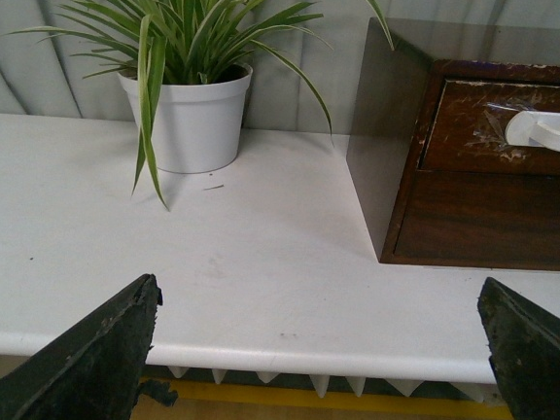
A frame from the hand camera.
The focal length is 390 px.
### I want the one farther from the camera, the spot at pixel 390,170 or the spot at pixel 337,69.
the spot at pixel 337,69

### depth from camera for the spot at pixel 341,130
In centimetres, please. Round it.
68 cm

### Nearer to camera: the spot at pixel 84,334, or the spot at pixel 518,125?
the spot at pixel 84,334

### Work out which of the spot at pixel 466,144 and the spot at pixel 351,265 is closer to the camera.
the spot at pixel 466,144

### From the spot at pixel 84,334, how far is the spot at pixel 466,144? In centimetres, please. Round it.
33 cm

